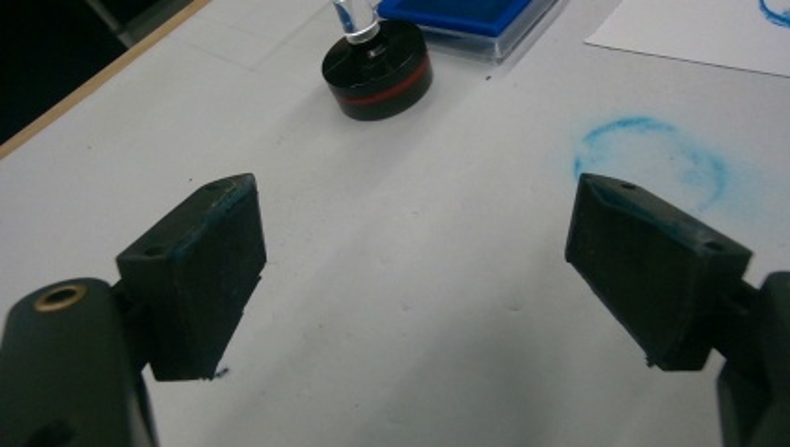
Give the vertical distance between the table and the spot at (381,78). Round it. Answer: 2 cm
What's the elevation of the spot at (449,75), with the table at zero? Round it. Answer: 0 cm
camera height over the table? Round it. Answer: 13 cm
